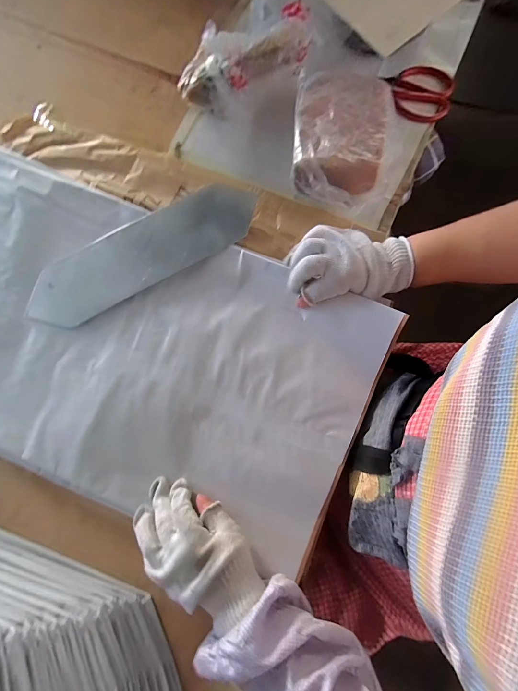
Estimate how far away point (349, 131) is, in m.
0.381
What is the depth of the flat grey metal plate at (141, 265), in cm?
40.5
